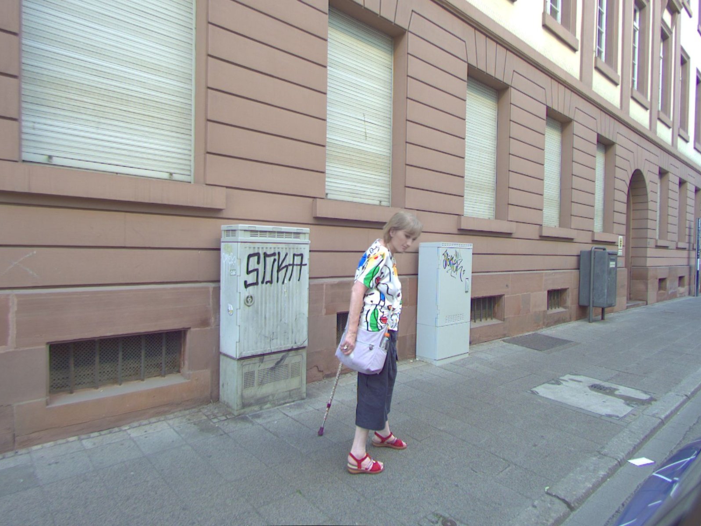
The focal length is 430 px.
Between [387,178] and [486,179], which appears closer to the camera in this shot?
[387,178]

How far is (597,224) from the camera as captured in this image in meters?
11.0

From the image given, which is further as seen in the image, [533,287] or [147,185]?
[533,287]

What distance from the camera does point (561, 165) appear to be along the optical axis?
9389 millimetres

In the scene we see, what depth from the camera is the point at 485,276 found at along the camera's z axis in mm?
6863

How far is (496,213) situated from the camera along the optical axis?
7.58 m

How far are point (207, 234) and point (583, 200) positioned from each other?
8710 mm

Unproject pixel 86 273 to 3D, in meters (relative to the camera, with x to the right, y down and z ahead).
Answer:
(-1.93, 0.08, 3.04)

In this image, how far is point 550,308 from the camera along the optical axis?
8649mm

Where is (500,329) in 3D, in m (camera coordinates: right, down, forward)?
(2.38, 1.03, 7.19)

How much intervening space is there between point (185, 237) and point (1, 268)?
4.20 feet

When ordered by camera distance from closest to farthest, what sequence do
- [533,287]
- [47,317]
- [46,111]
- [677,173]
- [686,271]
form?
1. [47,317]
2. [46,111]
3. [533,287]
4. [677,173]
5. [686,271]

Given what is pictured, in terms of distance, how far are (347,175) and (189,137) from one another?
198 centimetres

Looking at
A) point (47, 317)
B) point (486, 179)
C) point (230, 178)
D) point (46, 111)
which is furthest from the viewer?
point (486, 179)

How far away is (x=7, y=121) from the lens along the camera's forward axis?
2672mm

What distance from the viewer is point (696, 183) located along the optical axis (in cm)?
1725

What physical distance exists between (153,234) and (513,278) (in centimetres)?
596

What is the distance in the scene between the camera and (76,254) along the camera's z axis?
299 centimetres

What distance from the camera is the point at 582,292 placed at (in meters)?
9.62

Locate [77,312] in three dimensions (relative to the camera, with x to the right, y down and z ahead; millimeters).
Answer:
(-1946, 338, 2959)

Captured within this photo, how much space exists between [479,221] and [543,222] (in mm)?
2272

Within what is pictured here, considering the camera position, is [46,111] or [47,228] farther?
[46,111]

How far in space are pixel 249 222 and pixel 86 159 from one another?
1.33 metres
